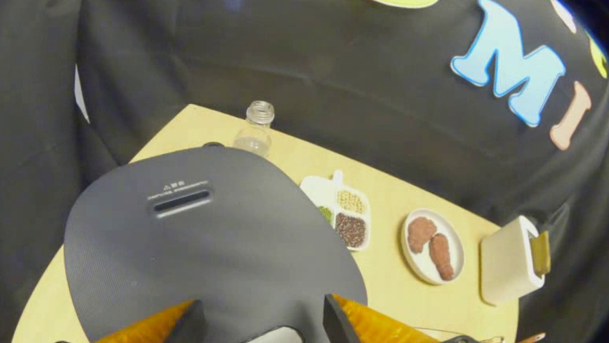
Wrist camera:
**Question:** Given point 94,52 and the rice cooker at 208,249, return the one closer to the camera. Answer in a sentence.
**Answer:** That would be the rice cooker at 208,249.

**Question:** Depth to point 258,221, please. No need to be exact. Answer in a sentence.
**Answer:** I'd say 22 cm.

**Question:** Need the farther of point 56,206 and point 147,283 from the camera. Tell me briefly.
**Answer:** Point 56,206, by depth.

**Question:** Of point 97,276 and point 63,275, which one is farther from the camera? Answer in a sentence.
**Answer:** Point 63,275 is the more distant one.

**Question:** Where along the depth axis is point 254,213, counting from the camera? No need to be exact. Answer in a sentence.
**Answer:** The camera is 22 cm from point 254,213.

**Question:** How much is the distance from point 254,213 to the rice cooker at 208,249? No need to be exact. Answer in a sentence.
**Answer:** I'd say 6 cm.

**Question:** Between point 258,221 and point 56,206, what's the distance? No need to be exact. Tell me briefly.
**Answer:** Approximately 82 cm.

